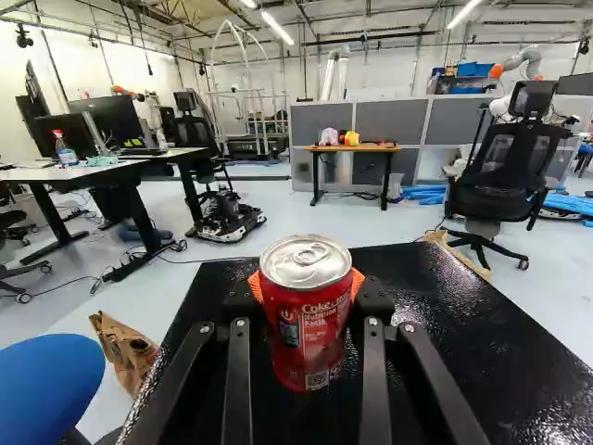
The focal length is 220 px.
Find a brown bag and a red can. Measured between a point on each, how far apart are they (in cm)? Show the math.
Brown bag: at (123, 348), depth ≈ 83.7 cm
Red can: at (306, 320), depth ≈ 13.0 cm
Difference in the image plane ≈ 79.9 cm
Depth difference = 83.7 - 13.0 = 70.7 cm
Distance = sqrt(difference in the image plane^2 + depth difference^2) = sqrt(79.9^2 + 70.7^2) = 106.7 cm
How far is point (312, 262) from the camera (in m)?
0.136
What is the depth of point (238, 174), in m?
4.322
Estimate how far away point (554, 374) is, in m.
0.216
